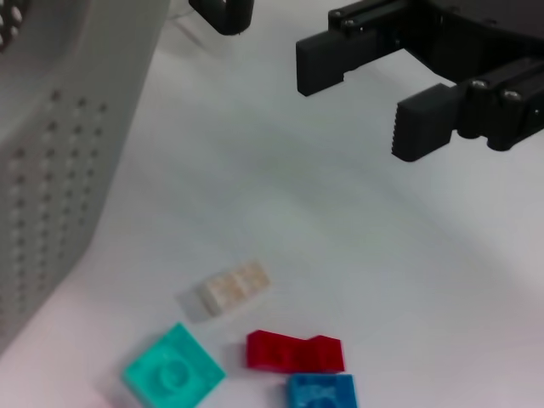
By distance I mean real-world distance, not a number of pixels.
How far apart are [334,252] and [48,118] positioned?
8.35 inches

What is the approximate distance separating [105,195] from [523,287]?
0.28 metres

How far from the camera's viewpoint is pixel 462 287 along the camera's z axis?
1.055 feet

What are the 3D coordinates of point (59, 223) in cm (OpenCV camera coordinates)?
(-6.5, 0.5, 16.5)

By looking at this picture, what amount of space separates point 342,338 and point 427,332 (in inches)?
2.20

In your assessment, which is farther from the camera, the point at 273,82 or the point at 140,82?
the point at 273,82

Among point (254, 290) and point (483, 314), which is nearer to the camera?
point (254, 290)

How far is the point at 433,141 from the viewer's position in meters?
0.18

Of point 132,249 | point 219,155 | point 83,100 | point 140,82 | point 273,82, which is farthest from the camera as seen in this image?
point 273,82

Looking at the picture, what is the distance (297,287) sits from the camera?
0.28 meters

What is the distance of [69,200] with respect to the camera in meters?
0.16

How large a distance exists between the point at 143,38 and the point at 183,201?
0.15 metres

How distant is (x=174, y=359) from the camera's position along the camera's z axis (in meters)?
0.22

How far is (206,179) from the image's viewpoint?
0.29m

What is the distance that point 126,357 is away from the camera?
225 mm

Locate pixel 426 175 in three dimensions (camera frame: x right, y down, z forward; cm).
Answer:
(11.2, -2.2, 36.5)

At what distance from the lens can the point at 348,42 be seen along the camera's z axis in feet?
0.70

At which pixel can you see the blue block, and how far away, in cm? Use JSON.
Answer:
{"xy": [322, 392], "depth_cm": 24.4}
